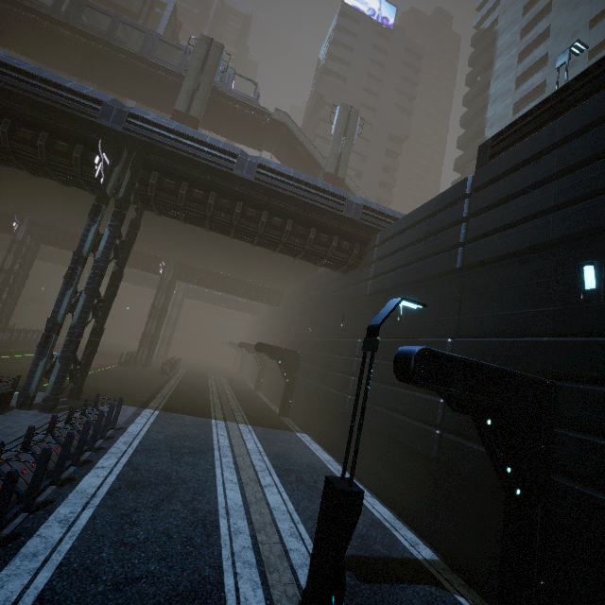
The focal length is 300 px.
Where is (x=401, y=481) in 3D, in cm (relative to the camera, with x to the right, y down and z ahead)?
(334, 606, 1023)

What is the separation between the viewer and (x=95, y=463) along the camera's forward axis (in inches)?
351

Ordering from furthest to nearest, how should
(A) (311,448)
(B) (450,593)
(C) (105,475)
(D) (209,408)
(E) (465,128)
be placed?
1. (E) (465,128)
2. (D) (209,408)
3. (A) (311,448)
4. (C) (105,475)
5. (B) (450,593)

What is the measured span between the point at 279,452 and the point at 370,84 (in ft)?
191

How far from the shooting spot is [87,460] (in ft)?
29.5

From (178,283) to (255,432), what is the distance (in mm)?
37759

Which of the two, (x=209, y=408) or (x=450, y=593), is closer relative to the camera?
(x=450, y=593)

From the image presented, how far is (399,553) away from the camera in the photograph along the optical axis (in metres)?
7.80

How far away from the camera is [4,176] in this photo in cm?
2078

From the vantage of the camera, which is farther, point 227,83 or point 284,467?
point 227,83

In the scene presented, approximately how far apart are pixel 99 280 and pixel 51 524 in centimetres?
985

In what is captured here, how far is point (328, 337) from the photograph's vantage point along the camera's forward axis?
19.8 meters

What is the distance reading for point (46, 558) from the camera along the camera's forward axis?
17.1 feet

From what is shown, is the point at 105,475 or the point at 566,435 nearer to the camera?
the point at 566,435

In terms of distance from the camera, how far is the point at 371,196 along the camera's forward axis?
4800 cm

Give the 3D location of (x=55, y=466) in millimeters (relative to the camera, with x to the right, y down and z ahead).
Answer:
(-5995, 3977, 7336)

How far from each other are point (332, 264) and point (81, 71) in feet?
105

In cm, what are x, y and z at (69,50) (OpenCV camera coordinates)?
(-2064, -2232, 2680)

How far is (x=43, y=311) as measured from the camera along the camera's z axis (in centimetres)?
6075

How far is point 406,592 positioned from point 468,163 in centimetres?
3805

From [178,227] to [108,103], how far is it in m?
10.2

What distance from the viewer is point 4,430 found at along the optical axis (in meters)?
9.76

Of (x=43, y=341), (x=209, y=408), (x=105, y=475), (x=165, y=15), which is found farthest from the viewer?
(x=165, y=15)
